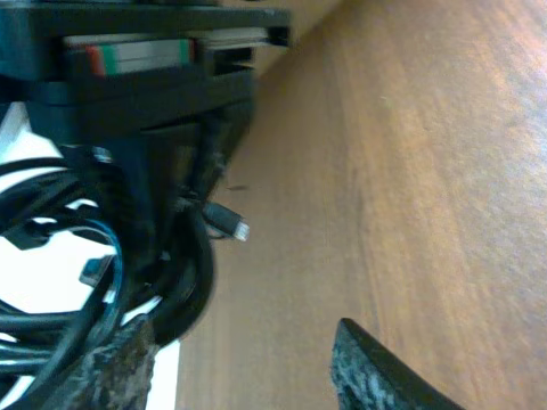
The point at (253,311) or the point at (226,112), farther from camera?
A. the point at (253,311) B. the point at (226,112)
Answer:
A. the point at (253,311)
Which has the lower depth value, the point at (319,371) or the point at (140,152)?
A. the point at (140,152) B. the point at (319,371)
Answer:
A. the point at (140,152)
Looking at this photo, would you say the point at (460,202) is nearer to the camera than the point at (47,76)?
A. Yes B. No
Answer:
B. No
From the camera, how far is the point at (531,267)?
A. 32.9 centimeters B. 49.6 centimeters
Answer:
A. 32.9 centimeters
